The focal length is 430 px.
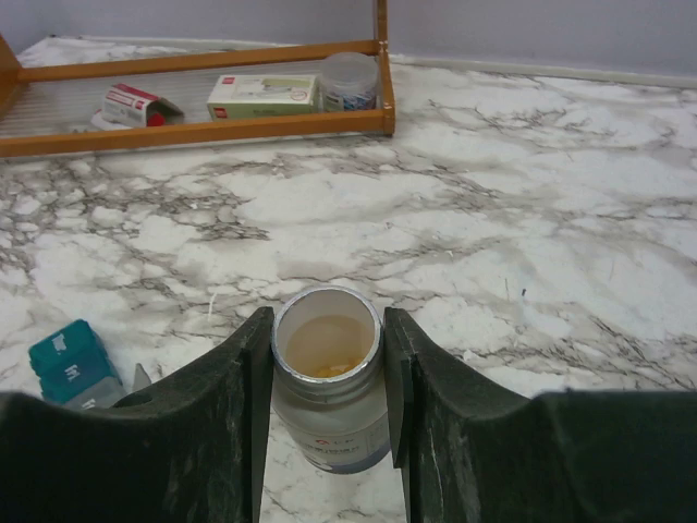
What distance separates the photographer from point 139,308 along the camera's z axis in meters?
0.330

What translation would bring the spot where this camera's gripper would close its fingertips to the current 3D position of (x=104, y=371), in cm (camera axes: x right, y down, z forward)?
(-15.2, 5.1, 12.4)

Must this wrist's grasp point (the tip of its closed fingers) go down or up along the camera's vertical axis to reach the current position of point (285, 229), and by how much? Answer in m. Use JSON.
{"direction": "up", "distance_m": 0.048}

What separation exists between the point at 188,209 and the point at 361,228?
164mm

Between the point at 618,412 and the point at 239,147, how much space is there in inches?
18.32

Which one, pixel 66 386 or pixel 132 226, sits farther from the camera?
pixel 132 226

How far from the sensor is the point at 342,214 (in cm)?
38.2

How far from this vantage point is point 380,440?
156 millimetres

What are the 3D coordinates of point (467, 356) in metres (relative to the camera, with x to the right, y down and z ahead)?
(0.079, 0.063, 0.288)

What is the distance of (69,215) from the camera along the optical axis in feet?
1.332

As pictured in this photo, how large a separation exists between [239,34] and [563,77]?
1.441 ft

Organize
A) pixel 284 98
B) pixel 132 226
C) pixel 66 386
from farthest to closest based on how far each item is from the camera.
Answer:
pixel 284 98, pixel 132 226, pixel 66 386

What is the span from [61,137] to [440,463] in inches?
20.26

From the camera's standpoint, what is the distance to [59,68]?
555mm

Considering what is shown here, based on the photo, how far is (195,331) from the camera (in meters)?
0.314

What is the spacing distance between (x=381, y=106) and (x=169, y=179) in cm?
22.8

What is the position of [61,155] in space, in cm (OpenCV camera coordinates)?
(-32.1, -12.0, 47.1)

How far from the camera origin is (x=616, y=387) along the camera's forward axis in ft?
0.878

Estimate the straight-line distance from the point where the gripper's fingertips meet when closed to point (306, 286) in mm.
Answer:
187

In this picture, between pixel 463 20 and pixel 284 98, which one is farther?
pixel 463 20

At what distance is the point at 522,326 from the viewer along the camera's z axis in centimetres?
30.0

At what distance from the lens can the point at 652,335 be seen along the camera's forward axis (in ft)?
0.946

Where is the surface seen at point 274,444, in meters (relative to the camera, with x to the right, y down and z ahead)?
(-0.046, 0.110, 0.260)

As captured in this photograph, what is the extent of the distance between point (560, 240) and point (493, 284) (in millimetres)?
75

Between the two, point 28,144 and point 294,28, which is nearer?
point 28,144

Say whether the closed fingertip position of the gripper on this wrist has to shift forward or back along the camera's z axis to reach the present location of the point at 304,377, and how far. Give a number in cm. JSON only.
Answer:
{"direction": "back", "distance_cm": 2.1}

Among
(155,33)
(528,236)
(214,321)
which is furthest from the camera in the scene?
(155,33)
